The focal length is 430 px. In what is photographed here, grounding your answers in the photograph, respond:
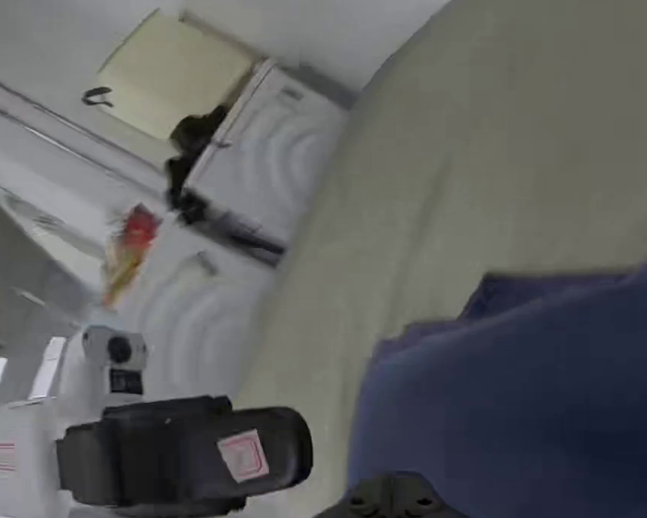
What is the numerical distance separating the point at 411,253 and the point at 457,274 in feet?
0.296

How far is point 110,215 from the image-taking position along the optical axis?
3.856ft

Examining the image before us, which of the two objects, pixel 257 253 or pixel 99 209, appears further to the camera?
pixel 99 209

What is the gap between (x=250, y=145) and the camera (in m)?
1.293

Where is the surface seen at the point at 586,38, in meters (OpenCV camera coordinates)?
(0.199, -0.181, 0.269)

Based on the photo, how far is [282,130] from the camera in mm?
1345

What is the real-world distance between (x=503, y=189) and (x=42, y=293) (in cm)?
486.5

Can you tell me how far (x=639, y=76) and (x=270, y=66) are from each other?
1.378 metres

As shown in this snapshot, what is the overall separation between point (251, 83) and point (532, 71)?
1.186 metres

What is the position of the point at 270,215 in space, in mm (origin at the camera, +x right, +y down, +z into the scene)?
(-158, -128, 1258)

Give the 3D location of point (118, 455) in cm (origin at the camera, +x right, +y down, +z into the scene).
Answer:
(-9.0, 8.0, 15.9)

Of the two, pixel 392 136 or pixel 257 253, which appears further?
pixel 257 253

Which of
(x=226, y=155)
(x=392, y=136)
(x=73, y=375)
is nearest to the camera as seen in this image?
(x=73, y=375)

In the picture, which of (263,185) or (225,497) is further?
(263,185)

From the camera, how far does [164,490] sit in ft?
0.517

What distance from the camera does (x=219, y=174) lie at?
4.049 feet

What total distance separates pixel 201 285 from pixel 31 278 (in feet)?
13.083

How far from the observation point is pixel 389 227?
1.543 feet

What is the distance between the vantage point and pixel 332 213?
0.782 m

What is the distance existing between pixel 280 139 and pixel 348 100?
0.405 metres

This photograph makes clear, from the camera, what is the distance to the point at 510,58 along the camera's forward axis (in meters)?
0.387

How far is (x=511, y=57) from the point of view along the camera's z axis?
1.264 ft

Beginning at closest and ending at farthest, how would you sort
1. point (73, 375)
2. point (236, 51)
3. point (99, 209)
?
point (73, 375) → point (236, 51) → point (99, 209)
